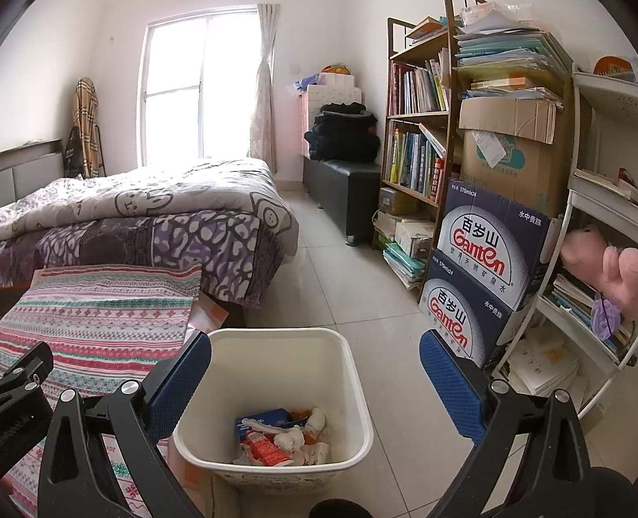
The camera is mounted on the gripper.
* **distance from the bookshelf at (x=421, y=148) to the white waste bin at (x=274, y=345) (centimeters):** 89.7
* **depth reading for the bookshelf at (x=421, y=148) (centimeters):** 89.1
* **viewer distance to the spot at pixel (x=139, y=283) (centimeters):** 46.1
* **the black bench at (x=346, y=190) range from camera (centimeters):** 121.4
